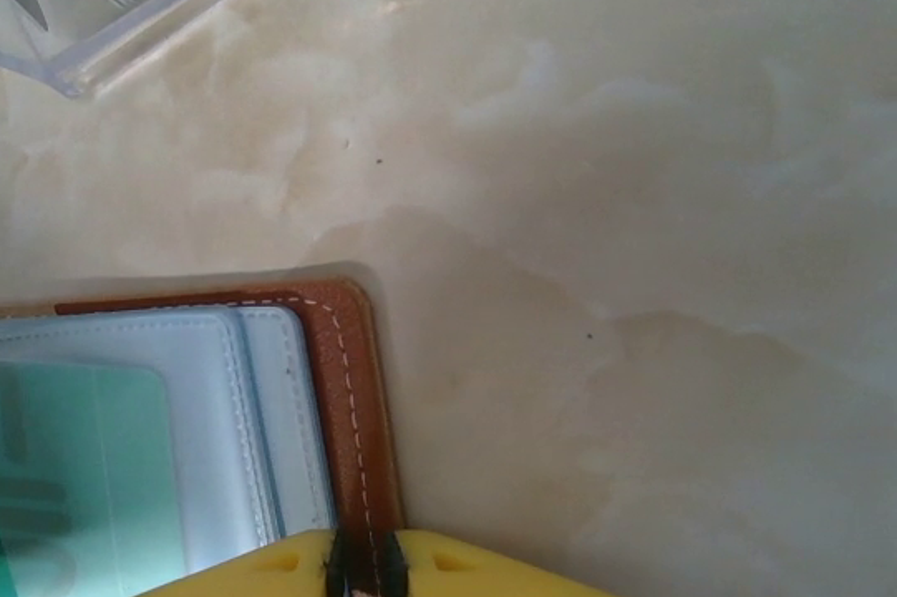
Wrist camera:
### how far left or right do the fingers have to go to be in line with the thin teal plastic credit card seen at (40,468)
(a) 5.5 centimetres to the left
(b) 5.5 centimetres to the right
(a) 5.5 centimetres to the left

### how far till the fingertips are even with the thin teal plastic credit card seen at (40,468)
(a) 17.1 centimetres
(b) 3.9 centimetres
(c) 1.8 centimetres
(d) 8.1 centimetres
(c) 1.8 centimetres

